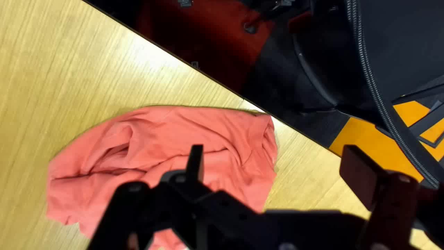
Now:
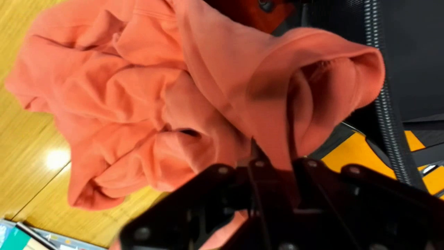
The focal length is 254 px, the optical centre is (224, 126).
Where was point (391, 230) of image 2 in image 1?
on the gripper
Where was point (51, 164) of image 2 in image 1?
hidden
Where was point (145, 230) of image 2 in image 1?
on the gripper
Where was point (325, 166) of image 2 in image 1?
on the gripper
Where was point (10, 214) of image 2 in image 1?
out of view
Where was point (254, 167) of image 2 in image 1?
on the gripper
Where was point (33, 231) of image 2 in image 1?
out of view
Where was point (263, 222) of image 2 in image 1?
on the gripper
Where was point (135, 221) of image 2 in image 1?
on the gripper
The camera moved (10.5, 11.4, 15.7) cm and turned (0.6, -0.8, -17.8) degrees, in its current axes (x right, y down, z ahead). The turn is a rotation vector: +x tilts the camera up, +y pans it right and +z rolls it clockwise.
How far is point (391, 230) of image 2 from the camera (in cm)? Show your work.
Same point in image 1: it moves with the camera, so can't triangulate
Estimated depth ≈ 10.4 cm
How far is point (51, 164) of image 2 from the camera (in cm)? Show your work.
Same point in image 1: hidden, so can't triangulate
Estimated depth ≈ 49.2 cm
